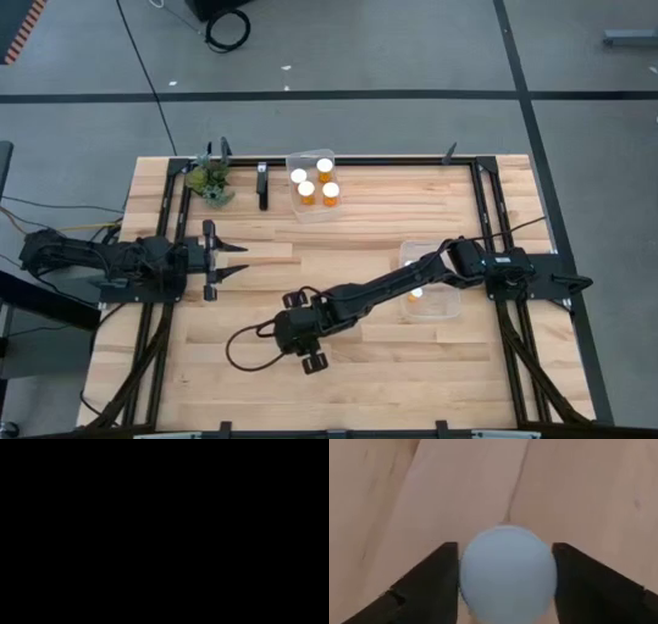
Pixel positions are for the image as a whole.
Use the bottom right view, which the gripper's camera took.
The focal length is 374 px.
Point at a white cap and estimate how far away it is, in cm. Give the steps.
Position in the image: (506, 577)
Opposite edges: (459, 577), (557, 577)
Size in the image = 557 − 459 = 98 px
True size ≈ 2.4 cm
Depth = focal length × true size ÷ size in the image = 374 × 2.4 ÷ 98 = 9.2 cm
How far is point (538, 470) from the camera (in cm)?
15.9
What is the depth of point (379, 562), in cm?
15.0
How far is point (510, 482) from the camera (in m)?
0.16
